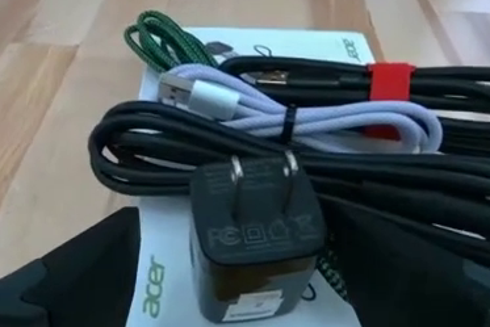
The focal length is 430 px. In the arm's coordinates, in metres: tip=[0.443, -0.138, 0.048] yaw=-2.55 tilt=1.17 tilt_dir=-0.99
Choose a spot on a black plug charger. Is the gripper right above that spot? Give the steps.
Black plug charger: at (255, 239)
Spot straight below the gripper: (241, 226)
Offset right in the image ~ 0.002 m
Offset up in the image ~ -0.007 m
Image right, in the arm's axes = (cos(yaw), sin(yaw)) = (cos(-2.55), sin(-2.55)) = (-0.830, -0.558)
Image up, in the arm's axes = (-sin(yaw), cos(yaw)) = (0.558, -0.830)
Move = offset right * image right + offset up * image up = 0.002 * (-0.830, -0.558) + (-0.007) * (0.558, -0.830) = (-0.006, 0.005) m
New position = tip + move = (0.443, -0.138) + (-0.006, 0.005) = (0.437, -0.133) m
Distance to move = sqrt((-0.006)**2 + 0.005**2) = 0.008 m
Lined up (within 0.02 m)? 0.008 < 0.02, so yes
